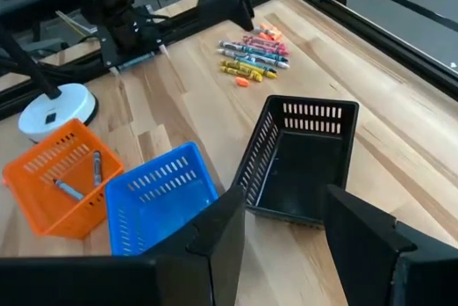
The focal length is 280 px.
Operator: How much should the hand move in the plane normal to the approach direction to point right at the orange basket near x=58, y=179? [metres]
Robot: left by 0.310 m, then down by 0.135 m
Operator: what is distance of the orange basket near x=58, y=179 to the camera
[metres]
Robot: 0.415 m
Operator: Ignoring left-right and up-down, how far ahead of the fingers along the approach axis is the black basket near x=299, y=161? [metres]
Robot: 0.235 m
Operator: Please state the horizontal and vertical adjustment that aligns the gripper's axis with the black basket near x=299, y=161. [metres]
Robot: right by 0.038 m, then down by 0.087 m
